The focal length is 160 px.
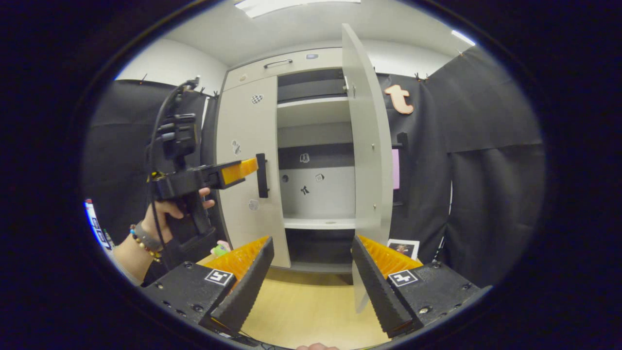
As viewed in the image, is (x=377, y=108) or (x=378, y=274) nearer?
(x=378, y=274)

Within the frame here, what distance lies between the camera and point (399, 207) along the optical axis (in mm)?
844

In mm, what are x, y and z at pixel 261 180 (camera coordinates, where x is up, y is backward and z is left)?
(33, -442, 131)

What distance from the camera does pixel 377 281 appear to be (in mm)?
74

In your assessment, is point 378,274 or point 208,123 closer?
point 378,274

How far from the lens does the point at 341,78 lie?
0.475 m

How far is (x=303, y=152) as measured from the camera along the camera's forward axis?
0.772 m

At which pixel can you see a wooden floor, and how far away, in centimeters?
(311, 306), 46.0 centimeters

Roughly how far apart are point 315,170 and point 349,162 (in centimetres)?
17.3

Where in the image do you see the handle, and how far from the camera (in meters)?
[262,175], 0.439 meters

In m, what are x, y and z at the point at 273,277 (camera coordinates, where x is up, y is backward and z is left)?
(-0.494, -0.671, 0.169)

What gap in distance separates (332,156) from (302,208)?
0.336m

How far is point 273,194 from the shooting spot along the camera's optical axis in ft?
1.483

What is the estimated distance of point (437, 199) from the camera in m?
0.811

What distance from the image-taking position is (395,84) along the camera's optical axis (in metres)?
0.730

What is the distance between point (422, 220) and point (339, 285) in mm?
722

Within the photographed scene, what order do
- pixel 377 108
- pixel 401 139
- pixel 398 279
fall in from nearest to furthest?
1. pixel 398 279
2. pixel 377 108
3. pixel 401 139

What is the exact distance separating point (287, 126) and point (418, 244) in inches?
37.01

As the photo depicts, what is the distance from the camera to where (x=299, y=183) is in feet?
2.652
